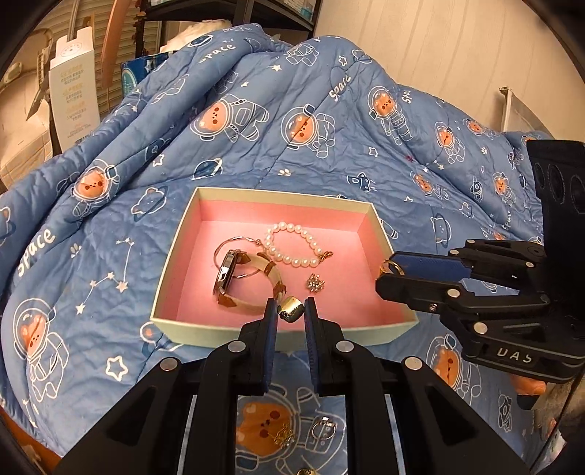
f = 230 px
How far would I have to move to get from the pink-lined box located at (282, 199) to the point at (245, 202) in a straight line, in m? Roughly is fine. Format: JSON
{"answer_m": 0.04}

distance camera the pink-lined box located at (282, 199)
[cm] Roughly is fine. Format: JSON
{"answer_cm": 24}

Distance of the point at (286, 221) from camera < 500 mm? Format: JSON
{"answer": true}

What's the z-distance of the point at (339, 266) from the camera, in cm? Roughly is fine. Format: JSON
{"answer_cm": 24}

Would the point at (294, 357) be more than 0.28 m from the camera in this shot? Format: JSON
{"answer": false}

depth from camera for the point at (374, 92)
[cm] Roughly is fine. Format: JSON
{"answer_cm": 34}

